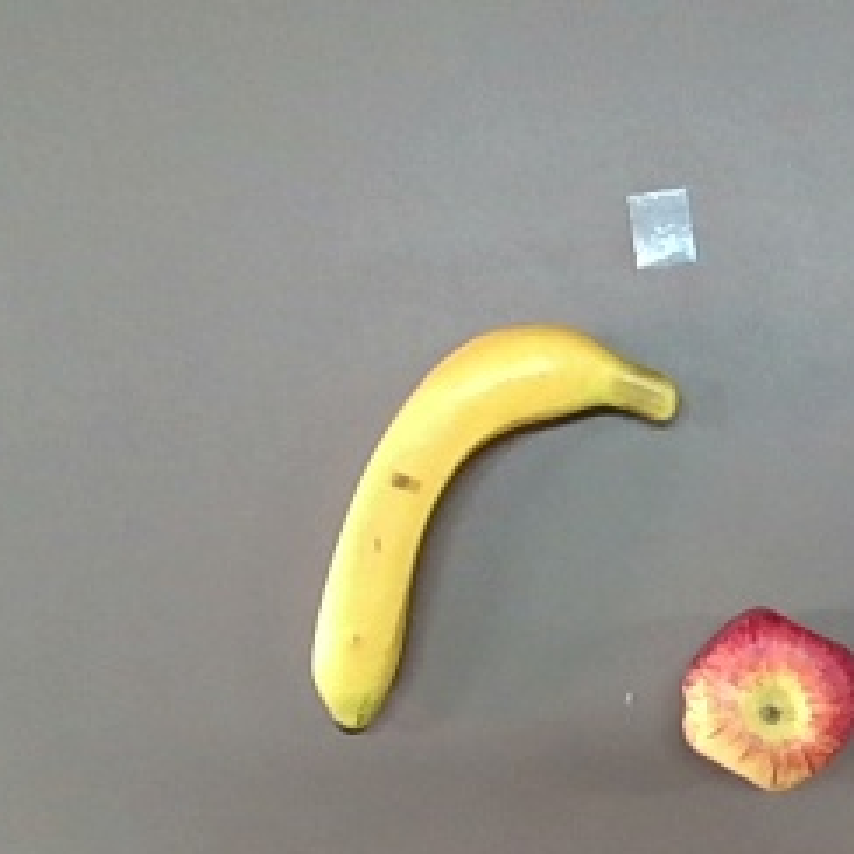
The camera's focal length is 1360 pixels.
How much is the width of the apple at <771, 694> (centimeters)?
I'd put it at 6.5 cm.
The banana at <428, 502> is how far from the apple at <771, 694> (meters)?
Somewhere around 0.152 m.
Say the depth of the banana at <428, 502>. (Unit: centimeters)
52.7 cm.
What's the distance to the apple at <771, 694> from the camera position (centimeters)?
Around 50.2 cm.
